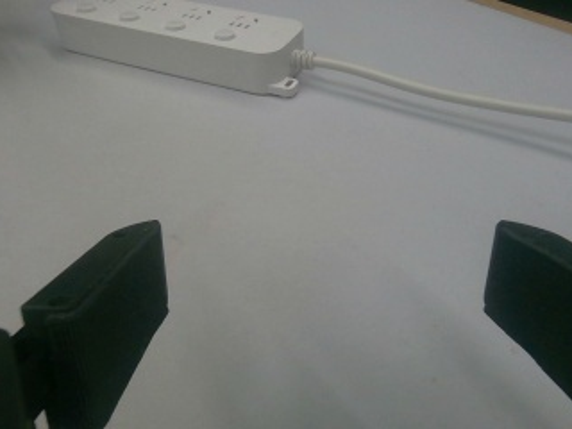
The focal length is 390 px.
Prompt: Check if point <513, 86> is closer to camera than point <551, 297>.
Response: No

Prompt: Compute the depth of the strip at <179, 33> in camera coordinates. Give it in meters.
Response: 0.277 m

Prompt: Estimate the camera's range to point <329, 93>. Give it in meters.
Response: 0.284 m

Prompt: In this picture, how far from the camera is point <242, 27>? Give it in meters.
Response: 0.285 m

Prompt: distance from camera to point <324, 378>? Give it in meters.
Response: 0.140 m

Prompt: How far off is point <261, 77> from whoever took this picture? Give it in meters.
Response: 0.270 m

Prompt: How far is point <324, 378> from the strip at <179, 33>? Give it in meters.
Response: 0.251 m

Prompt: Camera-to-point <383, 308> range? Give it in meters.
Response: 0.160 m

